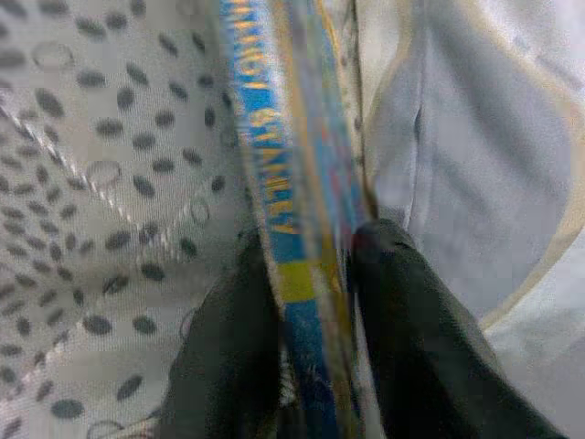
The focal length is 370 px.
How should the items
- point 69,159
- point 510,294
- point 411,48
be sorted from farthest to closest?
point 411,48
point 510,294
point 69,159

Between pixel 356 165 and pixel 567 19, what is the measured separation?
0.354 feet

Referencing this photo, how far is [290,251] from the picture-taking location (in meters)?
0.06

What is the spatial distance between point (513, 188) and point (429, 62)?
3.21 inches

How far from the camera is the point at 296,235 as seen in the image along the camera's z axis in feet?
0.20

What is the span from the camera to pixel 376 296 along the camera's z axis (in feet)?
0.23

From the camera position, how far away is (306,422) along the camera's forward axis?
0.215ft

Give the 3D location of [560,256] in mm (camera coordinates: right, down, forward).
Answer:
(121, 17, 167)

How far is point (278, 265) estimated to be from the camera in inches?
2.49

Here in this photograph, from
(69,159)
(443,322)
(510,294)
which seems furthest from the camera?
(510,294)

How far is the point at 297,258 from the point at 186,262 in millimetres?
46

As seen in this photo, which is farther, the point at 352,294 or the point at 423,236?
the point at 423,236

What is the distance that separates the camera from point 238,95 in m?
0.06

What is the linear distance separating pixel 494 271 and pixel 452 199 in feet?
0.13

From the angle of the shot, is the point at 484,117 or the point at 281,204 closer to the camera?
the point at 281,204

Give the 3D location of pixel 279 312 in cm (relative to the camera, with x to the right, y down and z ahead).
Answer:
(-0.3, 1.6, 6.6)

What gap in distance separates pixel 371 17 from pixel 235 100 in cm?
19.7

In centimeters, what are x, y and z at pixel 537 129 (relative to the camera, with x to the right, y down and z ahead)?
(11.0, -4.1, 16.7)

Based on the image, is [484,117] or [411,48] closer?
[484,117]

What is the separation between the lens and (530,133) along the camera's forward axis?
0.553 ft

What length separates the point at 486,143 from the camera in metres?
0.18

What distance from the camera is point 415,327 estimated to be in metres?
0.06

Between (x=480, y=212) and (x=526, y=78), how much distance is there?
64 mm
